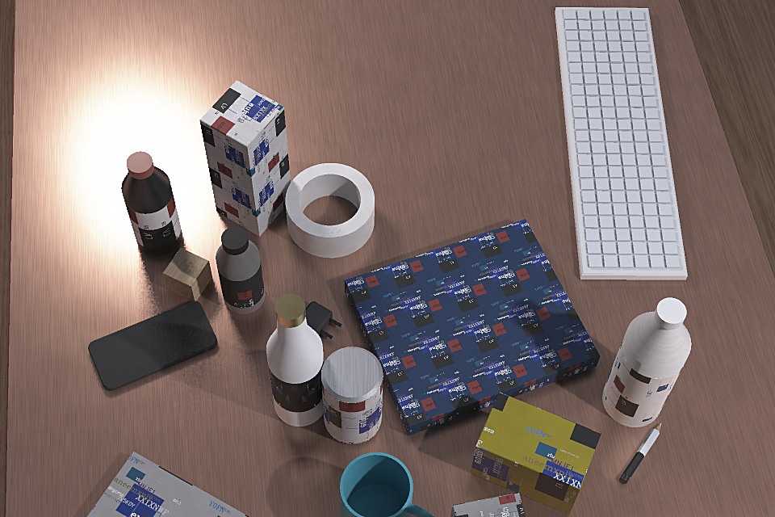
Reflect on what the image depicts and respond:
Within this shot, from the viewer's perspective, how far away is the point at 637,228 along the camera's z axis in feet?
5.070

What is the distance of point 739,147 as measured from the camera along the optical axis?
2.430 meters

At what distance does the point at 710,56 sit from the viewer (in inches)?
100.27

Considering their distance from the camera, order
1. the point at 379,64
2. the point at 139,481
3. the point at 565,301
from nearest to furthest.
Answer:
the point at 139,481, the point at 565,301, the point at 379,64

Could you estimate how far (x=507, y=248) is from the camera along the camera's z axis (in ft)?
4.961

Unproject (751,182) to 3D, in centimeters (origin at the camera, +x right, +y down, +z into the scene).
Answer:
(70.1, -14.7, 238.8)

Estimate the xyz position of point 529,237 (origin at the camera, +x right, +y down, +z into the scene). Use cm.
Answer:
(17.4, -2.6, 152.1)

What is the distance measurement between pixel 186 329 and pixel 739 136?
138.5 cm

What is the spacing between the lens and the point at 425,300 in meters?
1.473

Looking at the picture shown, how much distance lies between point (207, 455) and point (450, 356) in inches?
11.76

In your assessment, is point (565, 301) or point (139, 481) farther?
point (565, 301)

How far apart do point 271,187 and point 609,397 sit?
47.1cm

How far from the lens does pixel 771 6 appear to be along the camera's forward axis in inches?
103.15

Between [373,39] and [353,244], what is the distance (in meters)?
0.346

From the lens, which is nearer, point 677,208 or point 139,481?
point 139,481

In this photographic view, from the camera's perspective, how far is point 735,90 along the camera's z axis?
2.503 metres

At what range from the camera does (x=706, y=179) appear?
1.604 metres

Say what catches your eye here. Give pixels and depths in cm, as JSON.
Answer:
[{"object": "box", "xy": [469, 325], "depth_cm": 145.6}]
